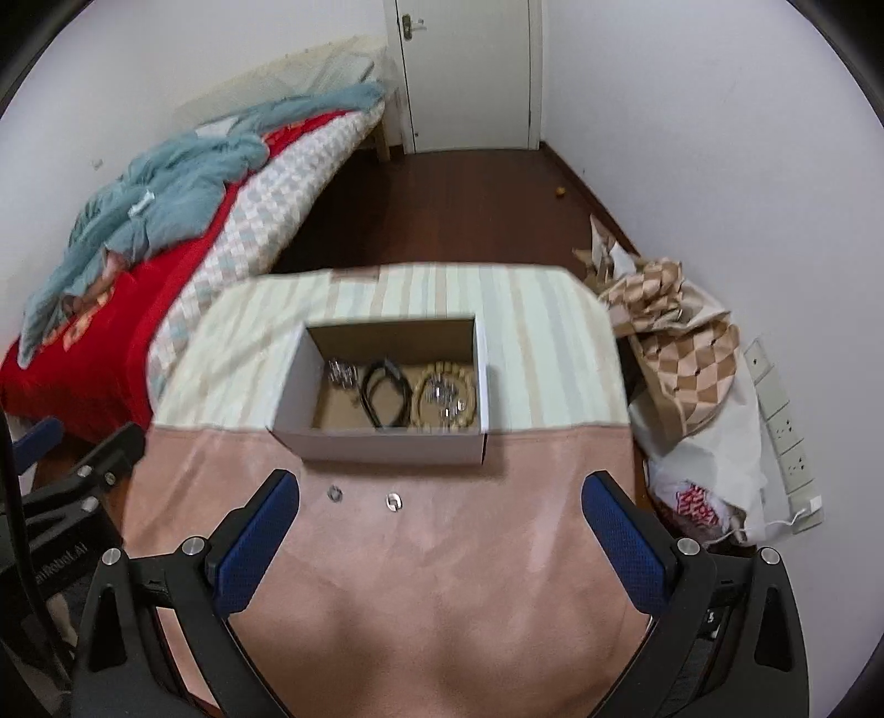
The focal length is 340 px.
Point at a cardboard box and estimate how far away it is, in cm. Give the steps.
Pixel: (320, 420)
Edges: (378, 321), (378, 463)
Span in the image = 463 − 321 = 142 px
True span ≈ 13.6 cm
Depth = focal length × true span / span in the image = 340 × 13.6 / 142 = 32.6 cm
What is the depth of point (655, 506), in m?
0.628
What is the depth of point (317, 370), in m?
0.357
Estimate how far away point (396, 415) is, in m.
0.339
